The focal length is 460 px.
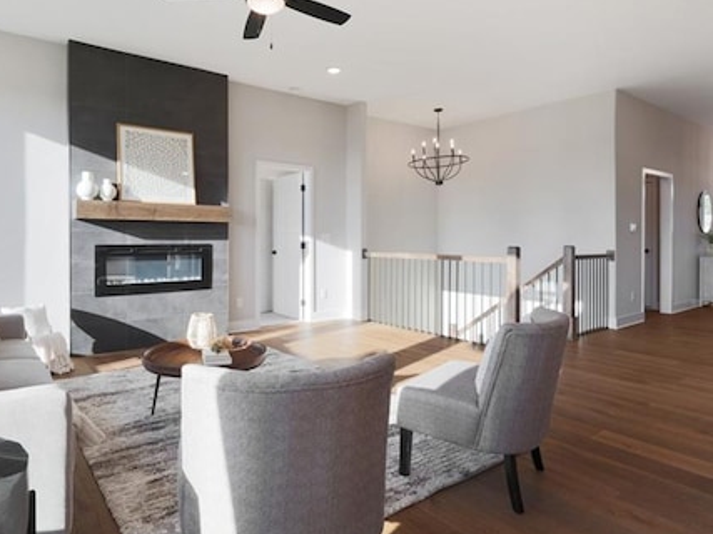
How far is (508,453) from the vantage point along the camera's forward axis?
219 cm

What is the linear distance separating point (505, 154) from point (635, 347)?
132 inches

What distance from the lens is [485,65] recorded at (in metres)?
5.16

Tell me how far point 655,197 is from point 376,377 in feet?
28.0

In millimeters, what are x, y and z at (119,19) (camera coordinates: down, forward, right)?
(-2147, 3663, -2053)

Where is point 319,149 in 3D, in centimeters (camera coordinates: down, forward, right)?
(-169, 651, -55)

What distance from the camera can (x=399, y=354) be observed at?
4881mm

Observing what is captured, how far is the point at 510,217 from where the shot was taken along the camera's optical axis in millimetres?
7389

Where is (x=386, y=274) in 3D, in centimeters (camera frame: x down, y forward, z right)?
(9, 670, 38)

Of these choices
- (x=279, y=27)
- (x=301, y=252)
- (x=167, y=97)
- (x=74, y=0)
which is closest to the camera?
(x=74, y=0)

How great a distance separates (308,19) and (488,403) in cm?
332

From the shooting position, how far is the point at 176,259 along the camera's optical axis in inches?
198

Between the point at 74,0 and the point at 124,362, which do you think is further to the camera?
the point at 124,362

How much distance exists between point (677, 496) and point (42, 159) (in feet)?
17.2

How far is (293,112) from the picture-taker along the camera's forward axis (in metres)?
6.17

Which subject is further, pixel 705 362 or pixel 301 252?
pixel 301 252

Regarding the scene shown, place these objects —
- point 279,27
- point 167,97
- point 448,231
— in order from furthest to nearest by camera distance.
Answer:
point 448,231
point 167,97
point 279,27

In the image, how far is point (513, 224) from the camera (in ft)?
24.1

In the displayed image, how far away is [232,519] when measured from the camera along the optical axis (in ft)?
4.28

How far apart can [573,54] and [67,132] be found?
514cm

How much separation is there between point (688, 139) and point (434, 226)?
4131 millimetres

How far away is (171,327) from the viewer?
497 centimetres
